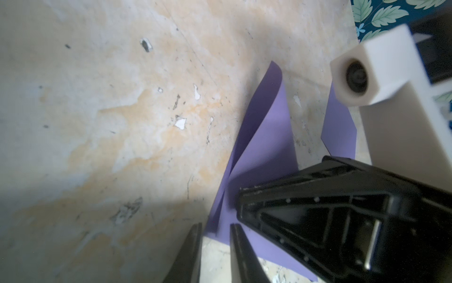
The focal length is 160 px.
Question: Test item: indicate whether the paper near (x=258, y=153) is located left or right of the gripper.
Answer: right

Question: How far should I advance the hand so its fingertips are level with the paper near (x=258, y=153) (inches)? Number only.
Answer: 1.9

Question: In the gripper's camera frame: up or down to point at the paper near (x=258, y=153)?
Answer: up

